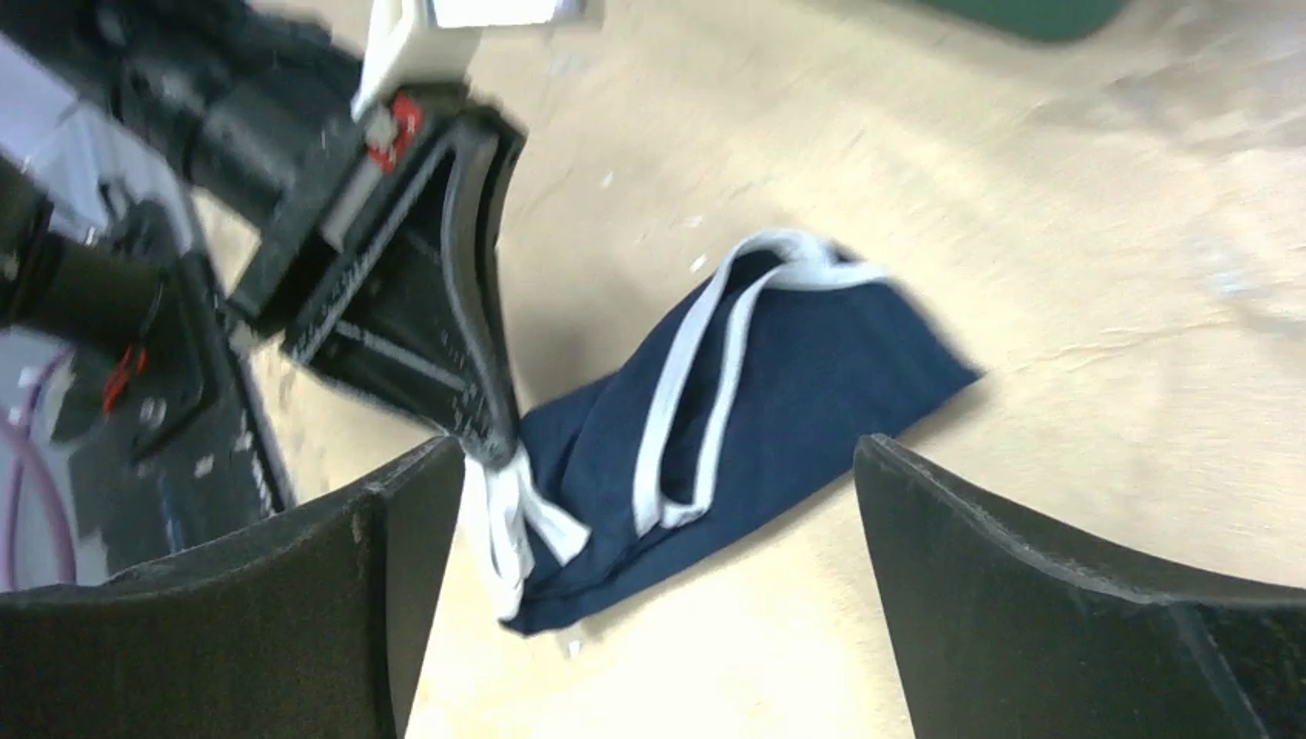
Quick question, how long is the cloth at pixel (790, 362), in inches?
It's about 7.3 inches long.
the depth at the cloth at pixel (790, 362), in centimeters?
Estimated at 25.2 centimeters.
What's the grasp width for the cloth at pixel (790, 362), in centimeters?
It's about 8.1 centimeters across.
